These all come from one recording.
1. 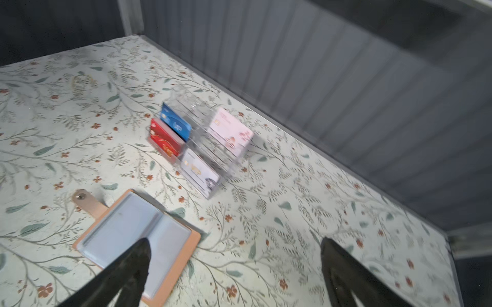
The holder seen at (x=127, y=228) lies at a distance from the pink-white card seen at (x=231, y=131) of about 228 mm.
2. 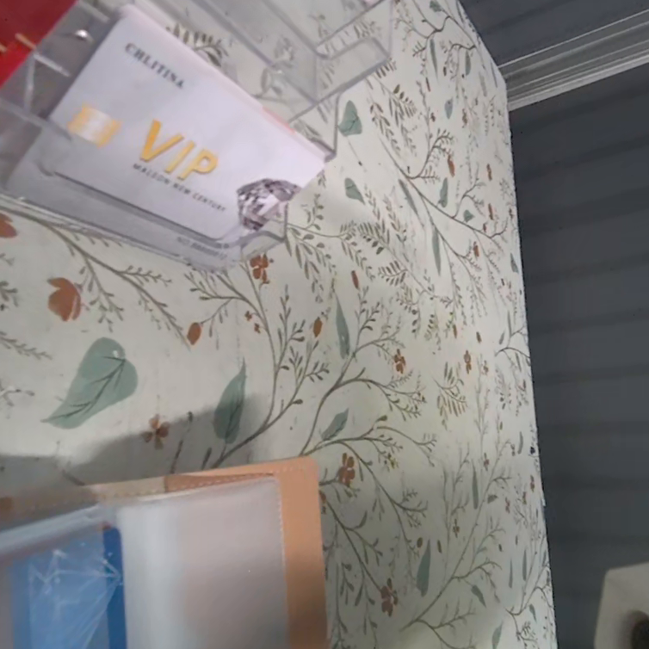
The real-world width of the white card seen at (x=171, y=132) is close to 54 mm.
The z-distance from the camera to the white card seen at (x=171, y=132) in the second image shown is 160 mm.
